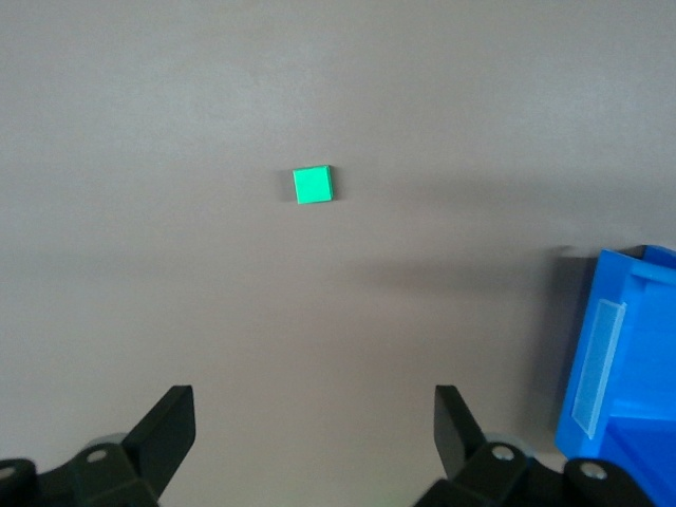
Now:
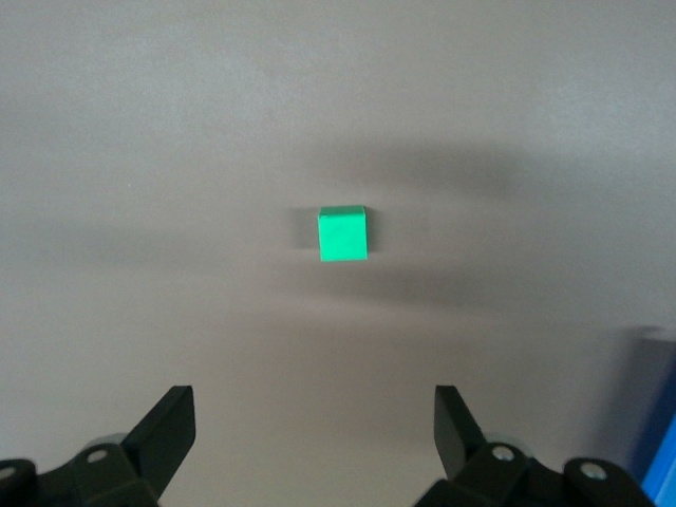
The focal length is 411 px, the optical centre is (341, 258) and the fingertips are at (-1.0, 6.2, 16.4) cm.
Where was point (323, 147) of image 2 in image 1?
[296, 123]
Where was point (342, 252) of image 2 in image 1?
[312, 195]
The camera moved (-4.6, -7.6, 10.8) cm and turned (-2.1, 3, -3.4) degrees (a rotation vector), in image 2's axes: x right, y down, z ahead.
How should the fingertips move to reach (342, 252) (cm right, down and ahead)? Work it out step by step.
In image 1: (312, 195)
Lens distortion: small
Corrected for the turn = (312, 195) rotated by (2.1, -3, 3.4) degrees = (294, 177)
Parallax in y = 177 − 252 = -75 px
Pixels from centre = 177 − 258 = -81 px
Depth = (focal length × move down − pixels from centre × move ahead) ÷ parallax = (411 × (-7.6) − (-81) × 10.8) ÷ (-75) = (-3123.6 − (-874.8)) ÷ (-75) = -2248.8 ÷ (-75) = 30.0 cm
Right of the camera = (x − centre x) × depth ÷ focal length = (342 − 341) × 30.0 ÷ 411 = 0.1 cm
Down from the camera = (y − centre y) × depth ÷ focal length = (252 − 258) × 30.0 ÷ 411 = -0.4 cm
Offset = (right, down, depth) − fingertips = (0.1, -0.4, 30.0) − (-1.0, 6.2, 16.4) = (1.1, -6.6, 13.6) cm
Between the fingers? no
